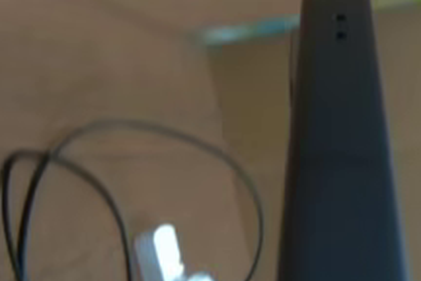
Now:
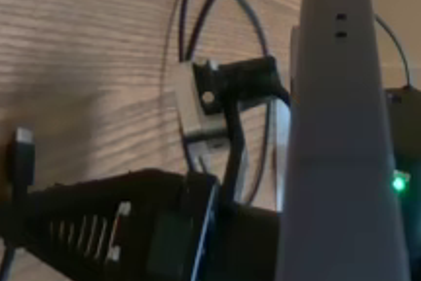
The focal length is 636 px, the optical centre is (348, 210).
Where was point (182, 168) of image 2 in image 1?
out of view
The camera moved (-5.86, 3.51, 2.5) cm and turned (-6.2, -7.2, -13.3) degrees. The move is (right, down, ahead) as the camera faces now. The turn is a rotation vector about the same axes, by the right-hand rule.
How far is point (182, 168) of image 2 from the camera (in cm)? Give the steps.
In image 1: out of view, so can't triangulate
Estimated depth ≈ 47.5 cm
